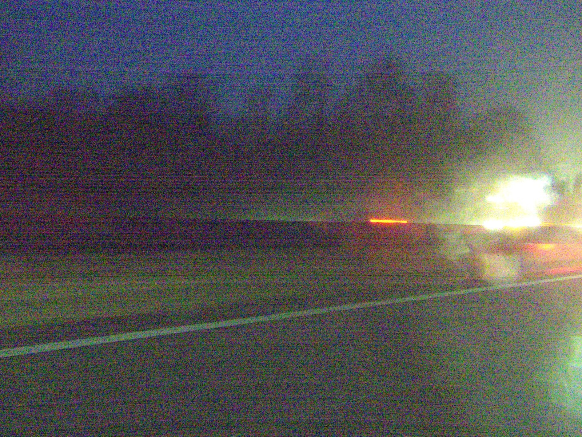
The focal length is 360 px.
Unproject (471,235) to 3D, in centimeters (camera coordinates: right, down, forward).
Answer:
(700, 62, 1413)

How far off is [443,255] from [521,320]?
14.1 feet

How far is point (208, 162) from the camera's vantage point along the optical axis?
35463 millimetres

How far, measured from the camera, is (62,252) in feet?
17.3

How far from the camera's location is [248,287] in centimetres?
674

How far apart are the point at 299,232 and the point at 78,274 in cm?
540

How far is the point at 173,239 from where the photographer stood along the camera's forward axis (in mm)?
6871

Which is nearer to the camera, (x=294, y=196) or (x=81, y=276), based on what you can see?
(x=81, y=276)

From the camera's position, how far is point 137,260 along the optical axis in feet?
19.1

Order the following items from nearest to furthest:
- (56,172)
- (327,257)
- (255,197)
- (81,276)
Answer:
(81,276) < (327,257) < (56,172) < (255,197)

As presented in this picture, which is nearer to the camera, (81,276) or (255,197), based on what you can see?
(81,276)

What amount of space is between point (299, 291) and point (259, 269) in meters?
0.97

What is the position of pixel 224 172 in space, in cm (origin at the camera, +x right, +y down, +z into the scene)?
(-689, -462, 3698)

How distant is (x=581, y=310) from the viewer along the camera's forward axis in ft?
21.2

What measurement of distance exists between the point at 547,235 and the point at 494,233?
319 centimetres

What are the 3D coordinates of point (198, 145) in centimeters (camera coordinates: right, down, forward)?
(-901, -683, 3462)

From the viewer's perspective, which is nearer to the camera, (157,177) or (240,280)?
(240,280)

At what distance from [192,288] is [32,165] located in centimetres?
2870

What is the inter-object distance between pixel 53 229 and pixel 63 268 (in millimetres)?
1607

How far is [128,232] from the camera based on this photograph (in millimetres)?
6984

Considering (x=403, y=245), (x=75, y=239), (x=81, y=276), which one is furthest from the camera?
(x=403, y=245)

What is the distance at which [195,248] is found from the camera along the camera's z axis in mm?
6345

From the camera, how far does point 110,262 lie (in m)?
5.59
